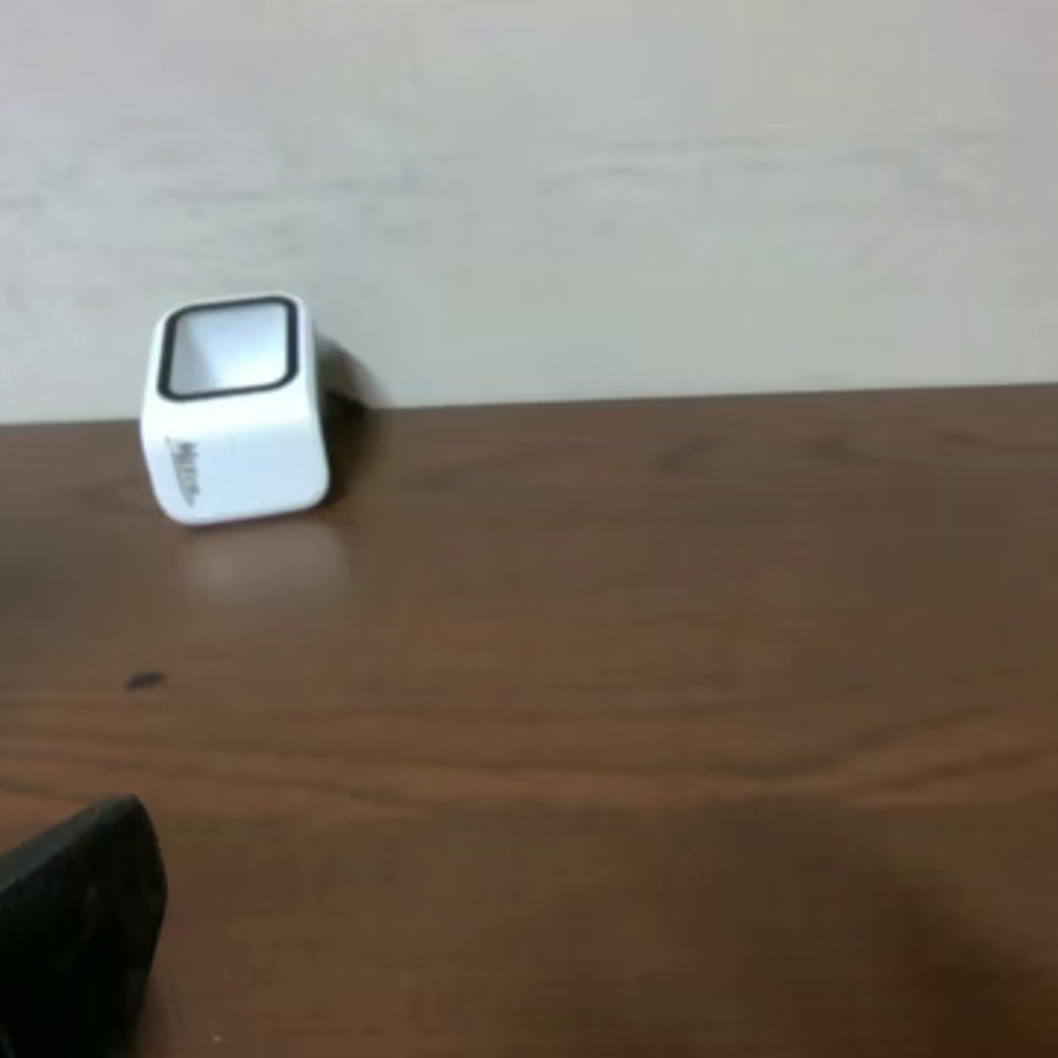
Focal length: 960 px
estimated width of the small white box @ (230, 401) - 85 mm
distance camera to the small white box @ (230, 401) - 471 mm
